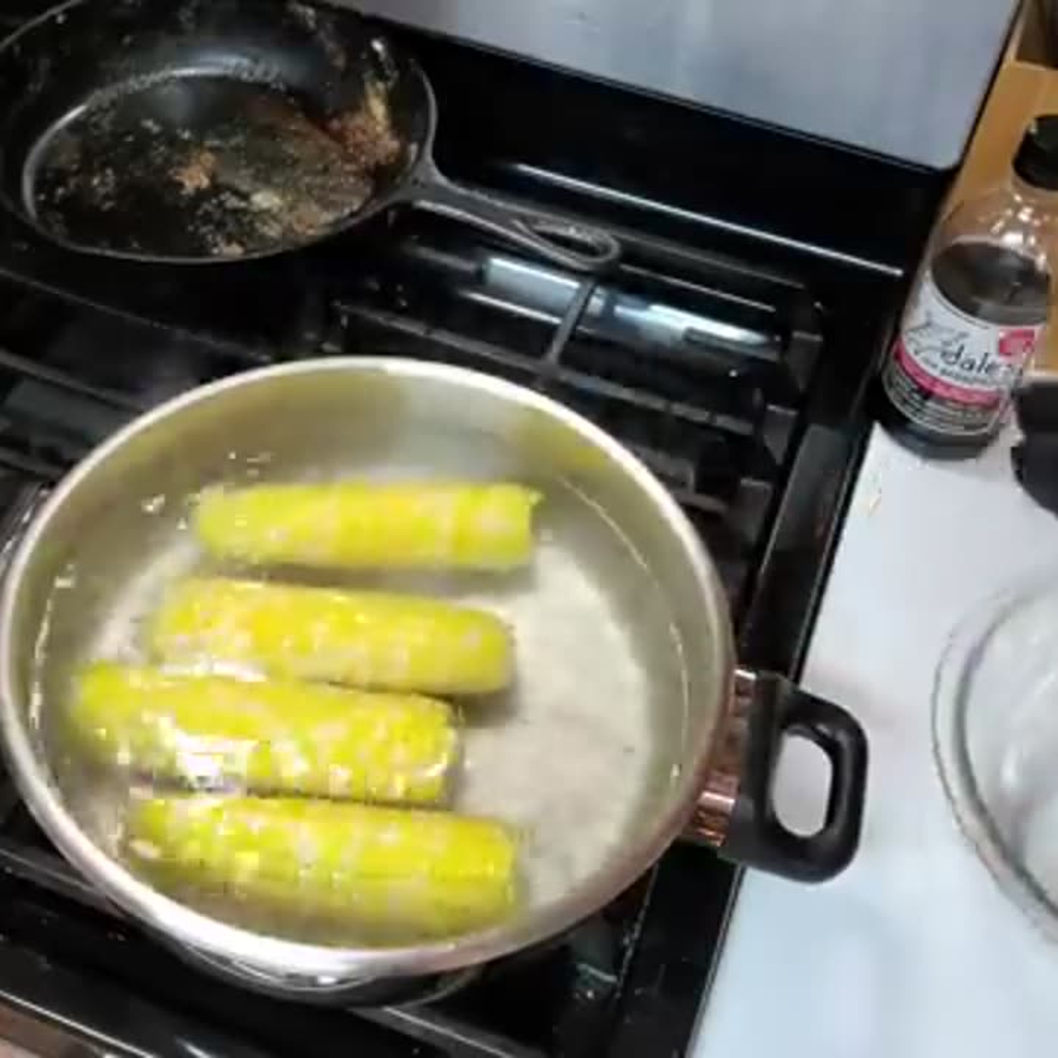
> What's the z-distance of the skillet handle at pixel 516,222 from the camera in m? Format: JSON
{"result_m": 1.3}
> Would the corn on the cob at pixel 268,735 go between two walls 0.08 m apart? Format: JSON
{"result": true}
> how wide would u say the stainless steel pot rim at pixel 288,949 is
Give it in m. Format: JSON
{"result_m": 0.3}
